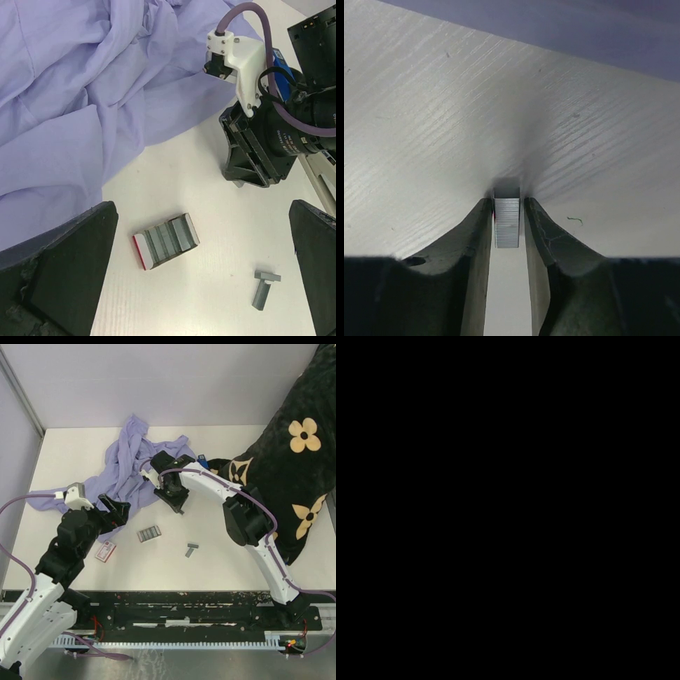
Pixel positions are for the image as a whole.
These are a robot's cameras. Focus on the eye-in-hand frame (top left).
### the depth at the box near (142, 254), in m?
0.315 metres.

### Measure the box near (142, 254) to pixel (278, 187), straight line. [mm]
246 millimetres.

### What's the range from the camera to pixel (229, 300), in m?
0.356 metres.

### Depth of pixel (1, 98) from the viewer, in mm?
233 millimetres.

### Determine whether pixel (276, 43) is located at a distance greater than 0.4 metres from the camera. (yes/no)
Yes.

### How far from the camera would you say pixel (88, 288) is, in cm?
11.7 centimetres.

